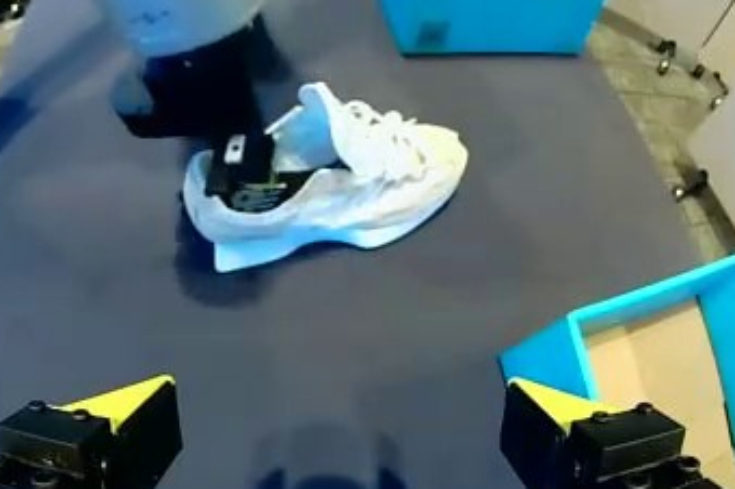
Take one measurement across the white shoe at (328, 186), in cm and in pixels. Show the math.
Physical size ≈ 14.8 cm
Opposite edges: (289, 110), (359, 245)
Apparent size = sqrt((359 - 289)^2 + (245 - 110)^2) = 152 px
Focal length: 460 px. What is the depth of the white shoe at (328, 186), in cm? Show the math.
Depth = focal length * physical size / apparent size = 460 * 14.8 / 152 = 44.8 cm
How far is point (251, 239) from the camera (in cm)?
41.8
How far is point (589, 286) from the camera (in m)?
0.45
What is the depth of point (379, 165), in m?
0.41
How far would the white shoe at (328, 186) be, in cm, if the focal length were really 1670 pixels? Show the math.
Depth = focal length * physical size / apparent size = 1670 * 14.8 / 152 = 162.6 cm
